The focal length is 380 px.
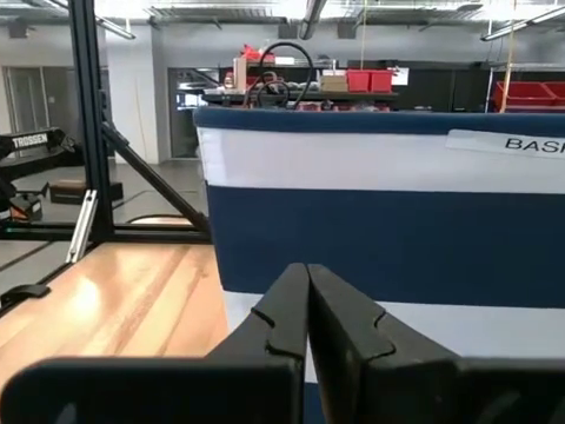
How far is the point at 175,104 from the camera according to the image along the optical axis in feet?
16.437

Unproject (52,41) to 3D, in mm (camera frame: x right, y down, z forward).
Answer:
(-2866, -2116, 4576)

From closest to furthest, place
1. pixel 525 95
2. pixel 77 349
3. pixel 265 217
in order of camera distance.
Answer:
1. pixel 265 217
2. pixel 77 349
3. pixel 525 95

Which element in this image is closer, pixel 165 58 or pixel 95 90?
pixel 95 90

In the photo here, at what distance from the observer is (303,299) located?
0.263 ft

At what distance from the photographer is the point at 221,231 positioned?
0.197 m

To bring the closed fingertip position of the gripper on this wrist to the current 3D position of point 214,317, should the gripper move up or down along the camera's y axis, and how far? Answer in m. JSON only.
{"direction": "down", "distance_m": 0.119}

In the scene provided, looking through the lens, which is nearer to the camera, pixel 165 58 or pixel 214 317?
pixel 214 317

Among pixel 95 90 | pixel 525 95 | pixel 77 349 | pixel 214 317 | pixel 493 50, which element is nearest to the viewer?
pixel 77 349

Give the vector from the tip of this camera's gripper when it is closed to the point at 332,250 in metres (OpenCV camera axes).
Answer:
(0.020, 0.001, 0.087)

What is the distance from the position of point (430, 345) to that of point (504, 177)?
15.1 cm

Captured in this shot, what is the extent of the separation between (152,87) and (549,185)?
5365 mm

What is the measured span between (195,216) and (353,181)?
61.2 centimetres

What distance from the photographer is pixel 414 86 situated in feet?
13.059

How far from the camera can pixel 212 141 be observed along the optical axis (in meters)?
0.186

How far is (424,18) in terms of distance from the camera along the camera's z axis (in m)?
4.484

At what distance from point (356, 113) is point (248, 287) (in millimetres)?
104

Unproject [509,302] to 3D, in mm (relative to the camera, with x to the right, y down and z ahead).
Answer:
(118, 47, 202)

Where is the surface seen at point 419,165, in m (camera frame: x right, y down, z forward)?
(0.065, -0.022, 0.183)

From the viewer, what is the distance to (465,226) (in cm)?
19.1

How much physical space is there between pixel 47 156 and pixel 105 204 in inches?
9.73

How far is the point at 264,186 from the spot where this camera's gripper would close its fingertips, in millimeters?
87

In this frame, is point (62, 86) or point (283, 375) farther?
point (62, 86)

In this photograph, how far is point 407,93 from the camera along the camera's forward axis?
398.9 centimetres

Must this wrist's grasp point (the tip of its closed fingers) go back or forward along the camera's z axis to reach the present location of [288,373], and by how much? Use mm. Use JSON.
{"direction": "back", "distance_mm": 75}

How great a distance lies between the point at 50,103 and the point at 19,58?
2.037 feet

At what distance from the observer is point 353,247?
0.196m
